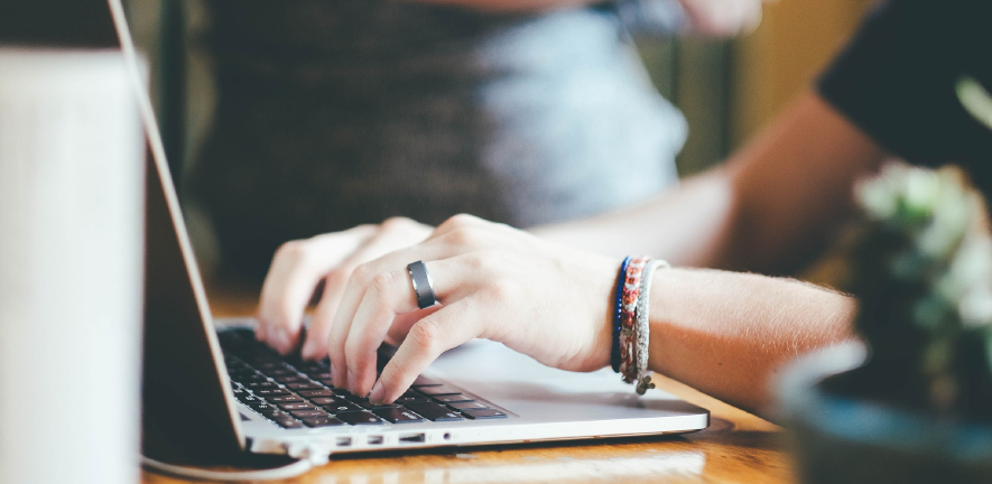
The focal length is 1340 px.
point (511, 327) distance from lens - 60 centimeters
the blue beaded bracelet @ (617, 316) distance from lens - 62 centimeters
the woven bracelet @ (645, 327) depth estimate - 61 centimeters
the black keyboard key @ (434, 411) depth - 56 centimeters
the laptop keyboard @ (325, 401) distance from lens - 57 centimeters
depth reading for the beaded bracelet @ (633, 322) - 62 centimeters
